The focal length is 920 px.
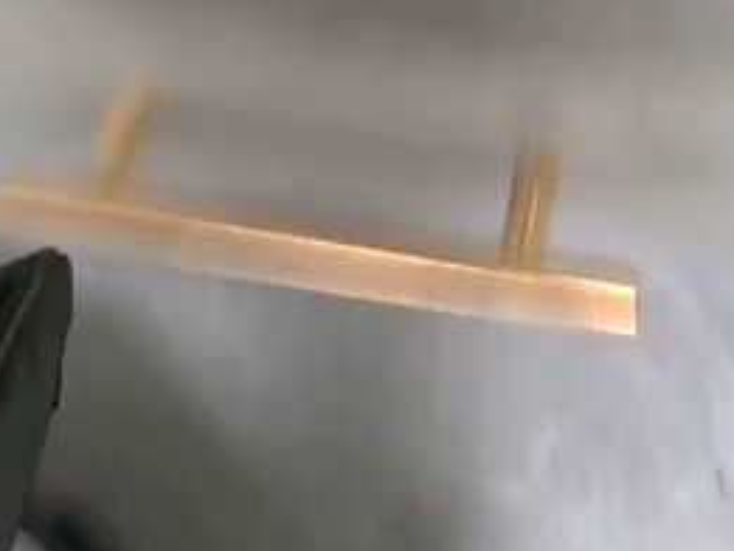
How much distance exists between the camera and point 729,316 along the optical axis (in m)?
0.631

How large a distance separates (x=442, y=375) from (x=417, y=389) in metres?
0.020

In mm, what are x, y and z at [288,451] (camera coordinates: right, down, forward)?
(-55, 123, 638)

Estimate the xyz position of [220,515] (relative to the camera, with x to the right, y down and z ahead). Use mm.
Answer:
(-101, 167, 632)

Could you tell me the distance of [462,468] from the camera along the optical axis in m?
0.626

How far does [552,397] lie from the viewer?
628 mm

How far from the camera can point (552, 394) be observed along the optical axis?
24.71 inches

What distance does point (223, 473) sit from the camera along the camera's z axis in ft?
2.087

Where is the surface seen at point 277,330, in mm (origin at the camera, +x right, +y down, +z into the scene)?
(-62, 38, 632)

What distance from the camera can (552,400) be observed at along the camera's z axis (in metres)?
0.628

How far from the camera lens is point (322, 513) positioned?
628 millimetres

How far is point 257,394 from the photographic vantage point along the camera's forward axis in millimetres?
637

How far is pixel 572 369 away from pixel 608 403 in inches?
1.38

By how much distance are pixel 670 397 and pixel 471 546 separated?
0.556 feet

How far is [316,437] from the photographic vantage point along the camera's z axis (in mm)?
638
